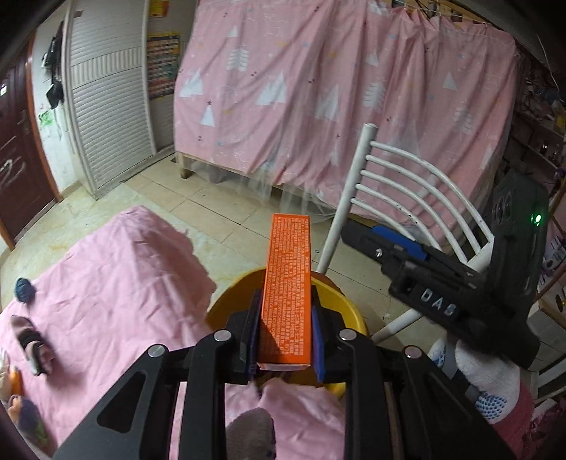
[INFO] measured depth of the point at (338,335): 7.6 centimetres.
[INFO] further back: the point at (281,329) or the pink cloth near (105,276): The pink cloth near (105,276).
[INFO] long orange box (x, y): (288,283)
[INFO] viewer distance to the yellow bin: 32.0 centimetres.
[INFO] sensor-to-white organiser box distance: No white organiser box in this image.
